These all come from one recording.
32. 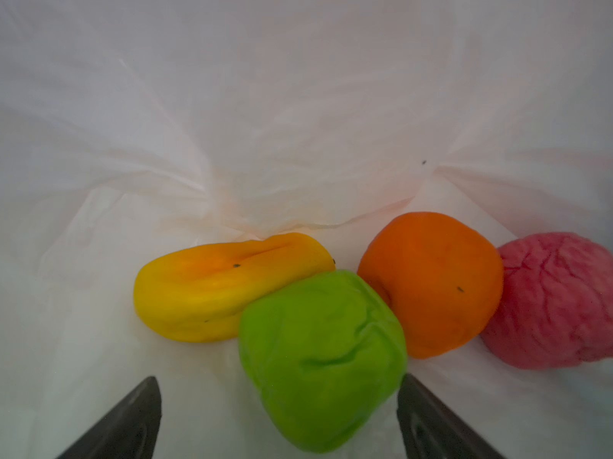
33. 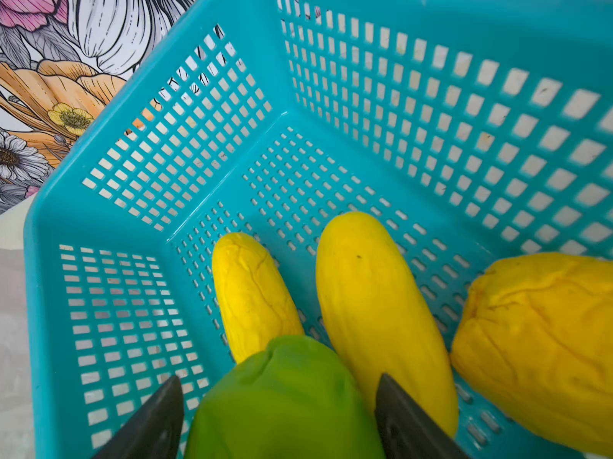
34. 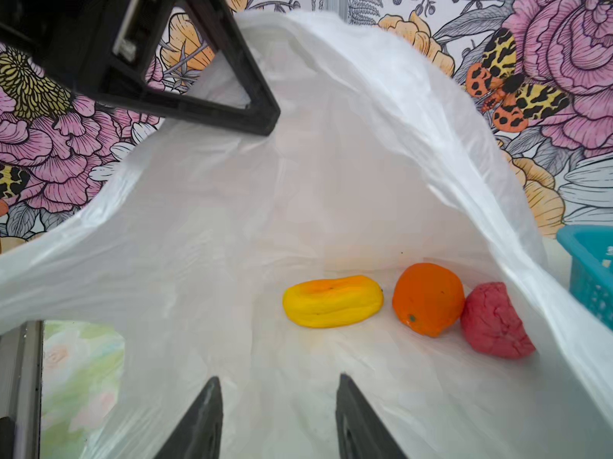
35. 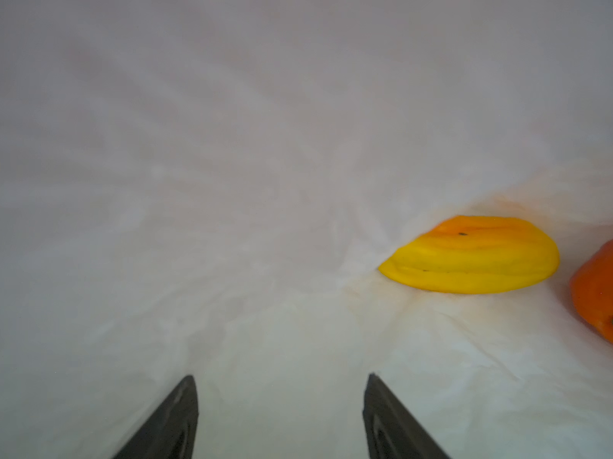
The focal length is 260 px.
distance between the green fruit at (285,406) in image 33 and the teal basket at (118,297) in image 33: 17.2cm
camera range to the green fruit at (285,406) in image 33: 7.7cm
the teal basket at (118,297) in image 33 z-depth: 18.0cm
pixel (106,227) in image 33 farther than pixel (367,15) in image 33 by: 7.2cm
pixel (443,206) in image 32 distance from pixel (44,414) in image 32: 33.9cm
